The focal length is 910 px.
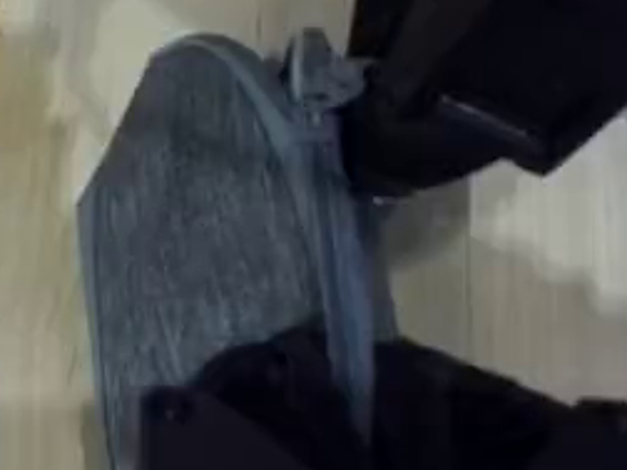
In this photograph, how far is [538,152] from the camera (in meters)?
0.184

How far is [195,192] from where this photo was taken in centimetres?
22.1

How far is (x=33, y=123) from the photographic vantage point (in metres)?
0.300

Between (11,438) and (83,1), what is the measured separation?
15.8cm

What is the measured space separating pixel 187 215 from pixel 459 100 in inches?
2.85

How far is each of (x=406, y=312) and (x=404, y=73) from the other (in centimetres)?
13.0

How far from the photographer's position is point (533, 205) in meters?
0.320

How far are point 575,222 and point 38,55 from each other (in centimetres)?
18.9

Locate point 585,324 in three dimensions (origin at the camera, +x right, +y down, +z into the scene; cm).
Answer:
(8.3, 2.9, 30.8)

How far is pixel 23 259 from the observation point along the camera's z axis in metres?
0.282

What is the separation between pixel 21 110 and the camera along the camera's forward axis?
30.1 centimetres

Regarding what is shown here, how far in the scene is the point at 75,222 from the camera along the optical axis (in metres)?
0.288

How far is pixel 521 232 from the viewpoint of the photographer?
1.036 feet

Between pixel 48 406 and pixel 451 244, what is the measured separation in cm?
14.0

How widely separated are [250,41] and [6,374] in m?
0.144

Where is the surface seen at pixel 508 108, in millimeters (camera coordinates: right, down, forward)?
(35, -23, 180)

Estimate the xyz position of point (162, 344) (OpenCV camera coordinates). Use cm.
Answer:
(-3.7, 2.7, 22.1)

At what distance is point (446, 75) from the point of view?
176 millimetres
